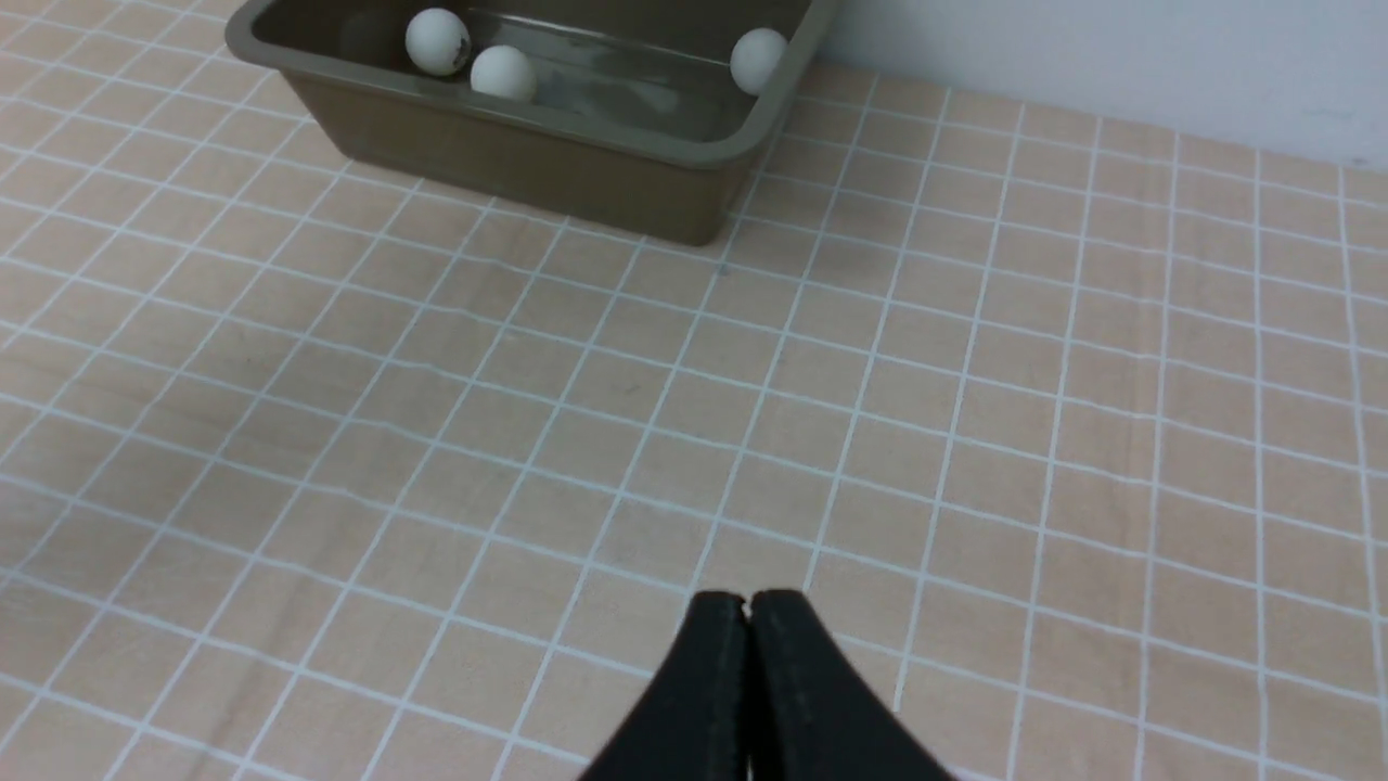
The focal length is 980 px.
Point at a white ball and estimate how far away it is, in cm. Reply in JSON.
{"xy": [436, 34], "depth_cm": 61.5}
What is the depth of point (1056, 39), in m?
0.610
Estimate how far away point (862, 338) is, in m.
0.524
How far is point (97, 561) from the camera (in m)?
0.442
